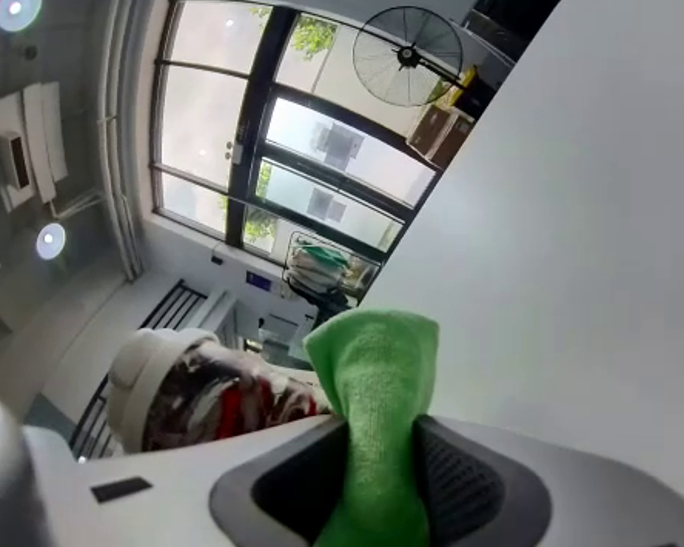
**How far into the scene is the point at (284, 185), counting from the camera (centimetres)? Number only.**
329.2

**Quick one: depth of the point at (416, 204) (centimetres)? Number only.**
306.8

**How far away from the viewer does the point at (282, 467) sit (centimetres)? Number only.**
5.8

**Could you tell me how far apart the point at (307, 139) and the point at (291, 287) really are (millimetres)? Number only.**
2152

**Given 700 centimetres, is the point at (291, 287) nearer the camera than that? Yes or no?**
Yes

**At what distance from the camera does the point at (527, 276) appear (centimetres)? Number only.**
13.0

